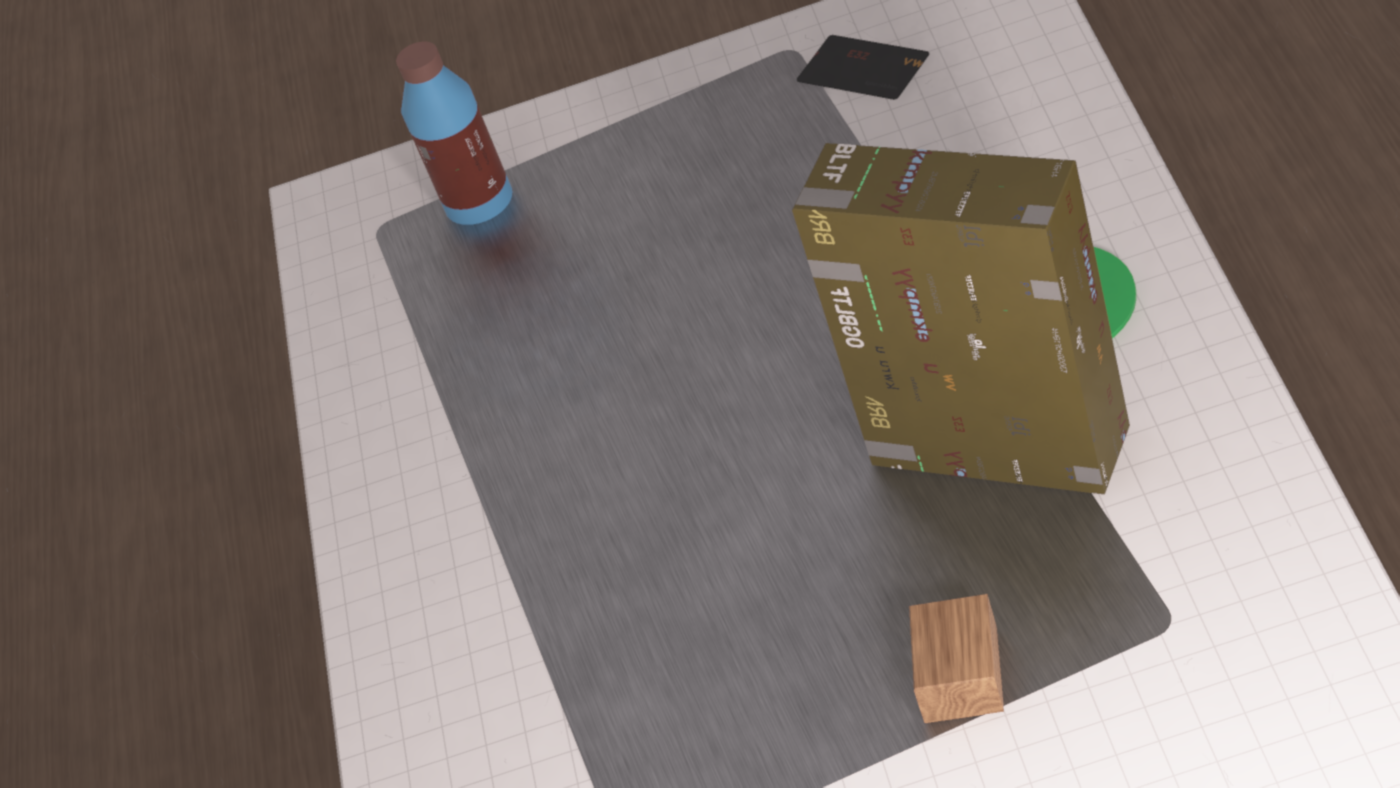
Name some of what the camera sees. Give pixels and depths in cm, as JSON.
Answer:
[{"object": "bottle", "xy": [451, 137], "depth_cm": 180.7}, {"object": "box", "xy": [967, 313], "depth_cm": 145.8}]

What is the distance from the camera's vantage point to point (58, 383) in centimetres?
286.6

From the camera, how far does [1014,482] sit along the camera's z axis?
1559 mm

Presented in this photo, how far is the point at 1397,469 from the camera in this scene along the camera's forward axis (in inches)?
90.52

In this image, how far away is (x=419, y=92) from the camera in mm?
1790

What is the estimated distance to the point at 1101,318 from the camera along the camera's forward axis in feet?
4.89

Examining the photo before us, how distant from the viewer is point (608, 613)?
1.57 m

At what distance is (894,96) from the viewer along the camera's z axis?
72.43 inches

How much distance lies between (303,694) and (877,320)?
3.684 ft

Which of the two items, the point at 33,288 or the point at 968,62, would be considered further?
the point at 33,288

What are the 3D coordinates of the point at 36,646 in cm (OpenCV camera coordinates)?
(-67.0, 25.5, 258.9)

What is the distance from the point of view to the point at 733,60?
1919 mm

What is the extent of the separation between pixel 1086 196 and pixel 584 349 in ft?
1.16

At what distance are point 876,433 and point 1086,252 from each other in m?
0.20

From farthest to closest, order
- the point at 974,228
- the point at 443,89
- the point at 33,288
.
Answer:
the point at 33,288 > the point at 443,89 > the point at 974,228

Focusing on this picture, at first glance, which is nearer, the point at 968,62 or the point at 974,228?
the point at 974,228

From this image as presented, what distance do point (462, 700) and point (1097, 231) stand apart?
0.52m

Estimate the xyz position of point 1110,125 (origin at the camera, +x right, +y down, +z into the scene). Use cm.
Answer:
(28.2, -18.4, 176.1)
